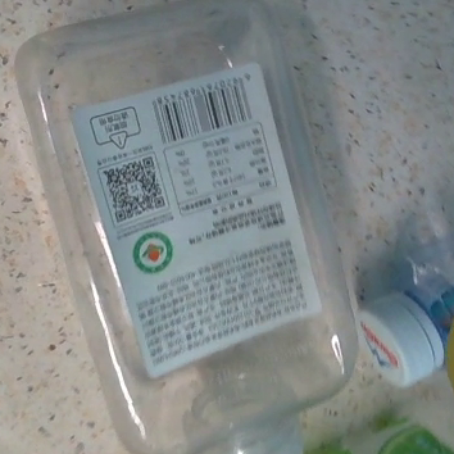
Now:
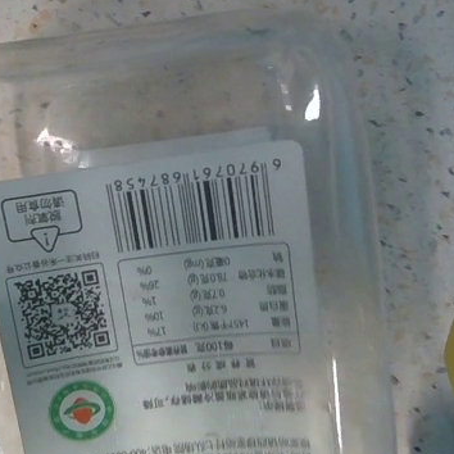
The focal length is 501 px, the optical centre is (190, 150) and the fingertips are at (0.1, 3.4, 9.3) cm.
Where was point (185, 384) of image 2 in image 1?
[212, 223]
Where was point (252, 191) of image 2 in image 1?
[235, 95]
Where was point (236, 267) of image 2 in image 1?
[233, 142]
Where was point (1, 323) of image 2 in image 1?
[98, 199]
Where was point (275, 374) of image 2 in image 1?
[264, 204]
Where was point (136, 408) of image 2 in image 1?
[185, 245]
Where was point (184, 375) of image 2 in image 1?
[211, 217]
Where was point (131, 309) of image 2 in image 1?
[175, 180]
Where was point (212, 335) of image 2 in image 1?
[224, 188]
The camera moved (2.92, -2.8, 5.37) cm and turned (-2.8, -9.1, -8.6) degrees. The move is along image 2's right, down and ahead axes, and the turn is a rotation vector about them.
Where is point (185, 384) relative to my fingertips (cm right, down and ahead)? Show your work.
Same point in image 1: (212, 223)
Lens distortion: small
With the camera's turn undone = (212, 223) rotated by (2.8, 9.1, 8.6) degrees = (283, 208)
Parallax in y = 208 - 384 = -176 px
Pixels from centre = 208 - 150 = 58 px
Depth = (focal length × move down - pixels from centre × move ahead) / parallax = (501 × (-2.8) - 58 × 5.37) / (-176) = (-1402.8 - 311.46) / (-176) = -1714.26 / (-176) = 9.7 cm
Right of the camera = (x - centre x) × depth / focal length = (185 - 190) × 9.7 / 501 = -0.1 cm
Down from the camera = (y - centre y) × depth / focal length = (384 - 150) × 9.7 / 501 = 4.5 cm
From the fingertips = (right, down, depth) - fingertips = (-0.1, 4.5, 9.7) - (0.1, 3.4, 9.3) = (-0.2, 1.1, 0.4) cm
Would closing now pinch that exact spot? maybe
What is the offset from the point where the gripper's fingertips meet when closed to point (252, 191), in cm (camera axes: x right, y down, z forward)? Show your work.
Same point in image 1: (235, 95)
Lens distortion: small
With the camera's turn undone = (235, 95) rotated by (2.8, 9.1, 8.6) degrees = (327, 82)
Parallax in y = 82 - 191 = -109 px
Pixels from centre = 82 - 150 = -68 px
Depth = (focal length × move down - pixels from centre × move ahead) / parallax = (501 × (-2.8) - (-68) × 5.37) / (-109) = (-1402.8 - (-365.16)) / (-109) = -1037.64 / (-109) = 9.5 cm
Right of the camera = (x - centre x) × depth / focal length = (252 - 190) × 9.5 / 501 = 1.2 cm
Down from the camera = (y - centre y) × depth / focal length = (191 - 150) × 9.5 / 501 = 0.8 cm
From the fingertips = (right, down, depth) - fingertips = (1.2, 0.8, 9.5) - (0.1, 3.4, 9.3) = (1.1, -2.6, 0.2) cm
Would closing now pinch that exact spot? no
